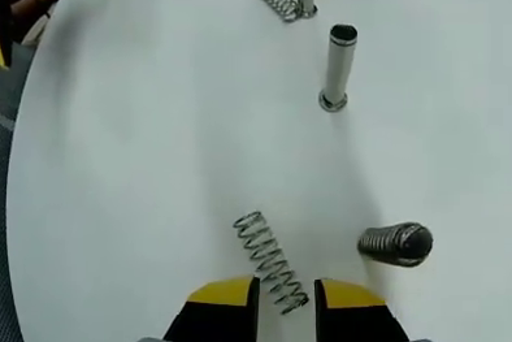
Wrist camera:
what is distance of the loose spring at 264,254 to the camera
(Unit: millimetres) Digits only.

134

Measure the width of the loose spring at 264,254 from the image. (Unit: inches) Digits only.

0.7

